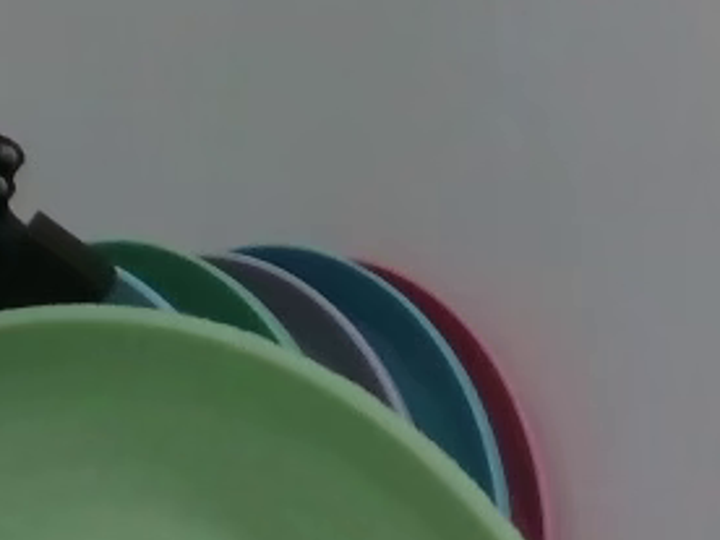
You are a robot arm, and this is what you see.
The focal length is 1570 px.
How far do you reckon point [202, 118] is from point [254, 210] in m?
0.048
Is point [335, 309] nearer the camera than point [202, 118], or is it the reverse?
point [335, 309]
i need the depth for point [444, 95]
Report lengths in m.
0.552
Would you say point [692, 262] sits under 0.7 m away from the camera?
yes
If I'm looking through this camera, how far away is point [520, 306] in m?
0.531
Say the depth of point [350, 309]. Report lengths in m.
0.523
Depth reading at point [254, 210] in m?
0.606
